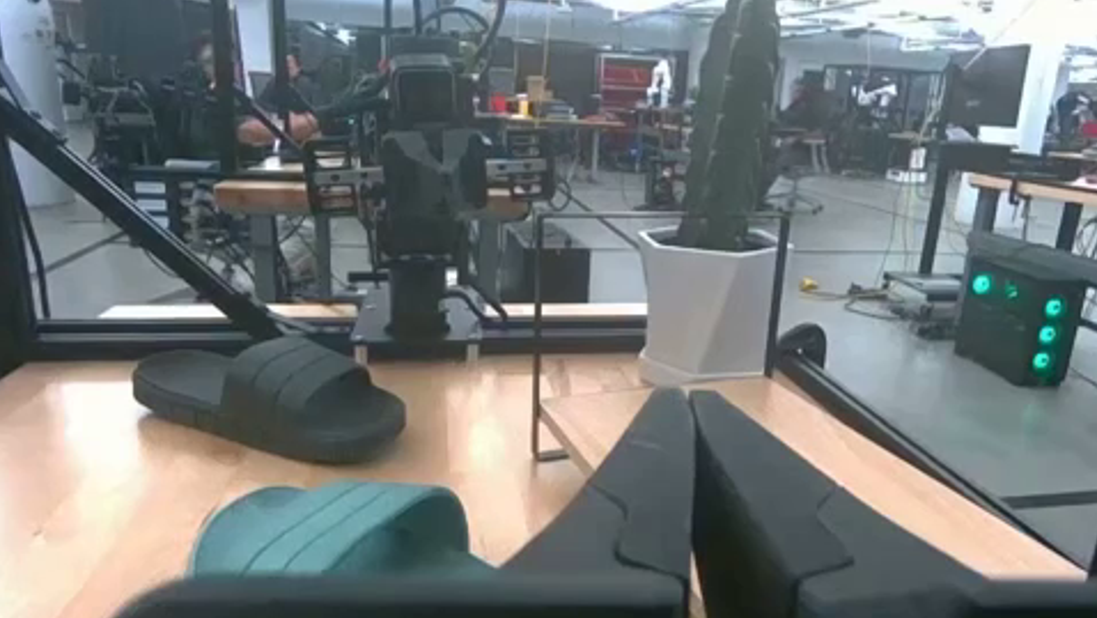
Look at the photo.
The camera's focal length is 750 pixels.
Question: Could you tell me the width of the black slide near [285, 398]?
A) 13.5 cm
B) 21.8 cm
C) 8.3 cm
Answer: C

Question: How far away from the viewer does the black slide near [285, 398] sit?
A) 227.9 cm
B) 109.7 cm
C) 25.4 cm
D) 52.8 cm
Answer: D

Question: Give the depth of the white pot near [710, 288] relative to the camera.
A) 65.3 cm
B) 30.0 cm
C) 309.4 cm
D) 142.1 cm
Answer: A

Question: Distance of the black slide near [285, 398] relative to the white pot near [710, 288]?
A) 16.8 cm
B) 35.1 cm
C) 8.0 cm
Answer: B

